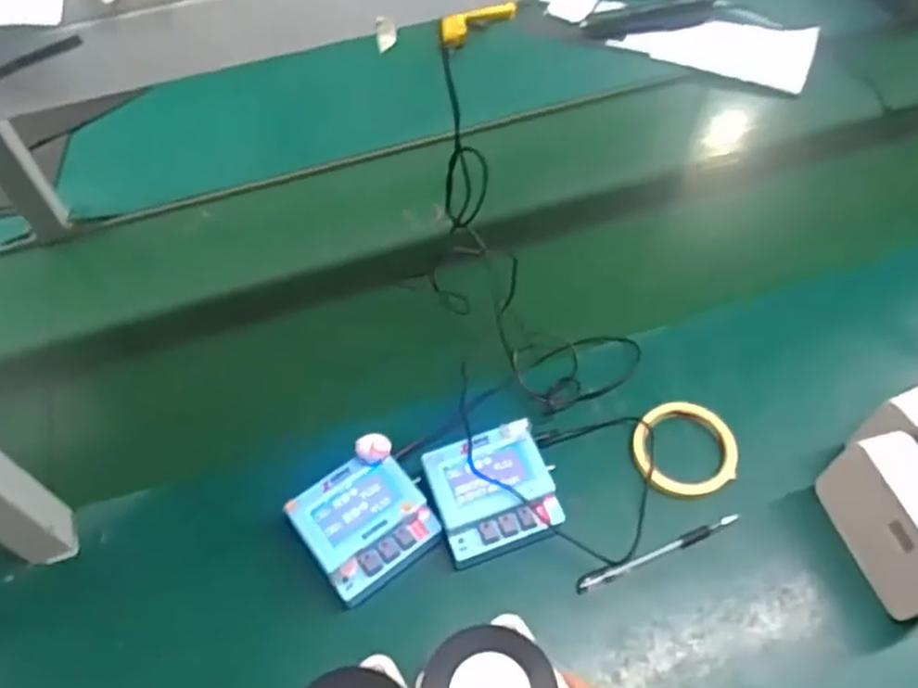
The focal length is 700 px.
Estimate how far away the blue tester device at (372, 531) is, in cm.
62.2
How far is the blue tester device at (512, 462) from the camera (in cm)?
63.0
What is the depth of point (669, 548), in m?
0.617
